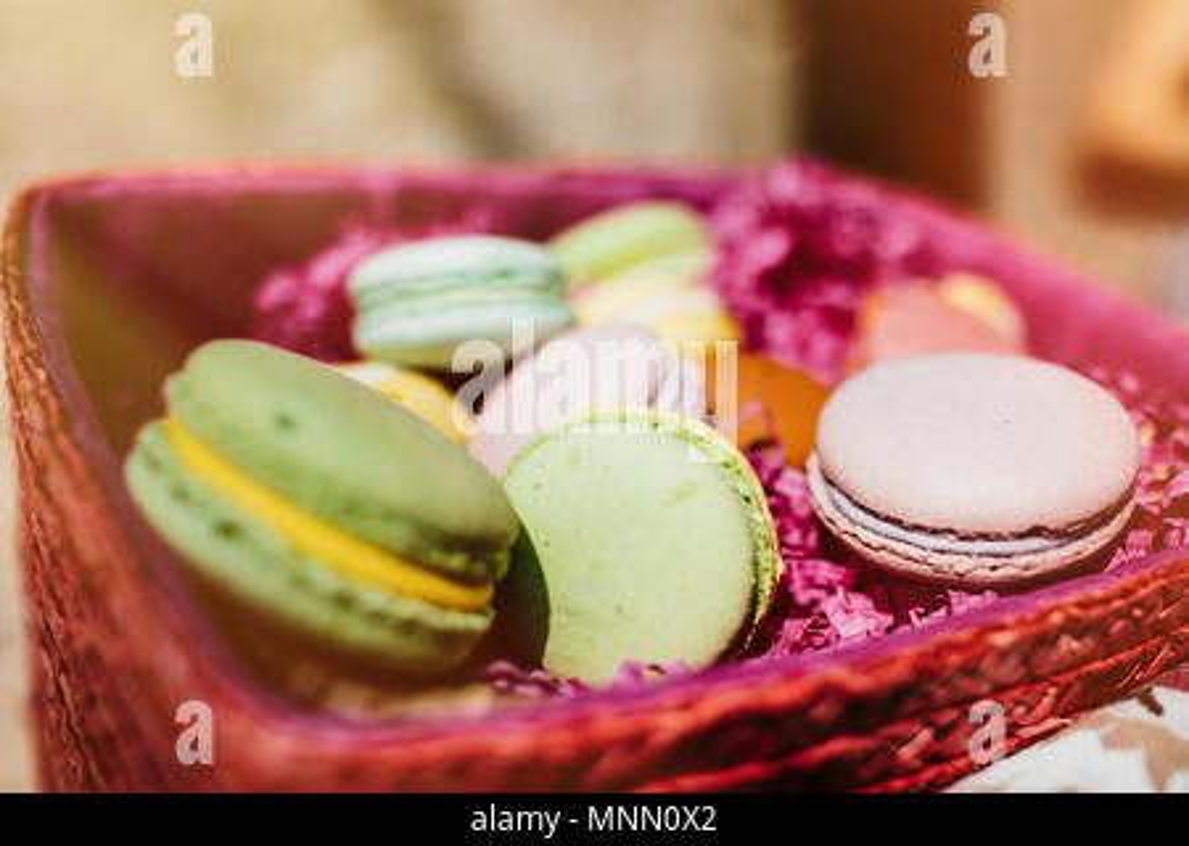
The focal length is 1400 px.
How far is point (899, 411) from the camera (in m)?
0.20
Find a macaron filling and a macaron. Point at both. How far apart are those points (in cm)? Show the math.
Macaron filling: pixel (321, 530), depth ≈ 15.9 cm
Macaron: pixel (323, 508), depth ≈ 15.8 cm
Gap across the image ≈ 0.2 cm
Depth gap = 15.9 − 15.8 = 0.1 cm
Total distance = √(gap across the image² + depth gap²) = √(0.2² + 0.1²) = 0.2 cm
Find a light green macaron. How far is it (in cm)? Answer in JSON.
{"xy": [638, 545], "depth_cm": 19.3}
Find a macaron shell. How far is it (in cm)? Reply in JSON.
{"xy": [291, 575], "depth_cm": 15.5}
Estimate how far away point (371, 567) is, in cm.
16.0
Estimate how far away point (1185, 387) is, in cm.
23.1
